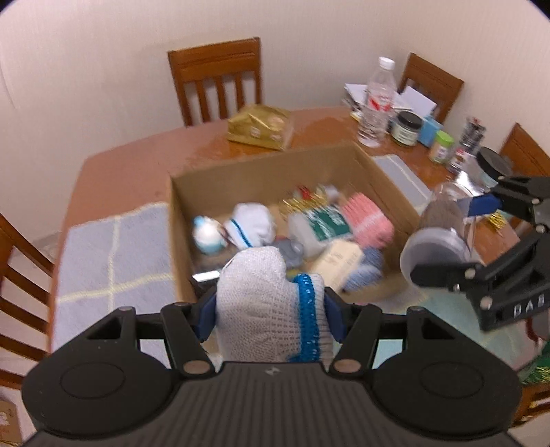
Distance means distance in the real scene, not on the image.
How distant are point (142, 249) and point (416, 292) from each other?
426mm

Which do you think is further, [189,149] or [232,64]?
[232,64]

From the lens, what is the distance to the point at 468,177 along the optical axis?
1.339 ft

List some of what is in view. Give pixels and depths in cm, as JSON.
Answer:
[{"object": "glove", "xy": [268, 303], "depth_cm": 12.1}]

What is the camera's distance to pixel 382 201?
0.352 metres

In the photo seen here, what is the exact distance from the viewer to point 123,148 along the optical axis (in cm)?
55.0

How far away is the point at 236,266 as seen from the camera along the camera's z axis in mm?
134

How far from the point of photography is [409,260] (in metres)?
0.164

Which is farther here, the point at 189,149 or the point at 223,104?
the point at 223,104

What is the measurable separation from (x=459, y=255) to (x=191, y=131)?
616 millimetres

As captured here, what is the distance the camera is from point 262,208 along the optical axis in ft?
1.197

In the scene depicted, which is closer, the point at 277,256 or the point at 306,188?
the point at 277,256

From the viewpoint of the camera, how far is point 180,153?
52.7cm

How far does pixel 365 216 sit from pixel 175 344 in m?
0.332

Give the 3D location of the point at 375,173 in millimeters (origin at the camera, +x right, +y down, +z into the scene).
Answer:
(150, -85, 346)

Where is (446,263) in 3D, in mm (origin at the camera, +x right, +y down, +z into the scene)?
(111, 20, 135)

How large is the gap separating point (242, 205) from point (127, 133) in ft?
3.153

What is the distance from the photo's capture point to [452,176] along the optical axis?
1.706 feet
